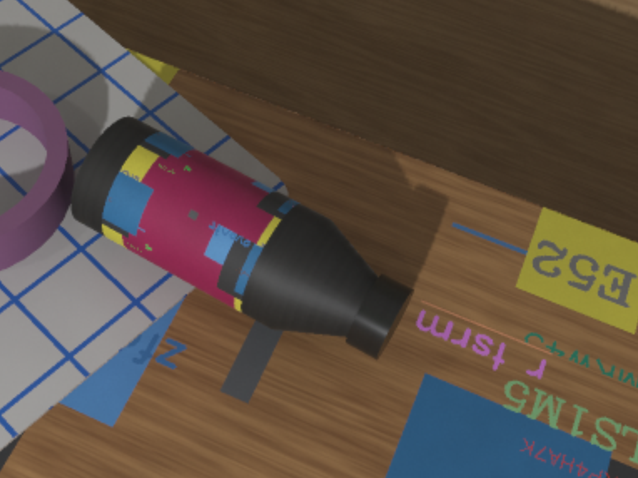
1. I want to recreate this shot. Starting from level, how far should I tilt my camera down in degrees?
around 58°
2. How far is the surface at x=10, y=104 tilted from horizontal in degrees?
around 90°
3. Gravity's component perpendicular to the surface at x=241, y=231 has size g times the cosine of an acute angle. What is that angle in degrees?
around 20°
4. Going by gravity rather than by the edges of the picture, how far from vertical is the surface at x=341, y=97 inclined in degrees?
around 0°
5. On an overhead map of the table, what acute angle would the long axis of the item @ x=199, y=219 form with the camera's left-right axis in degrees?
around 29°
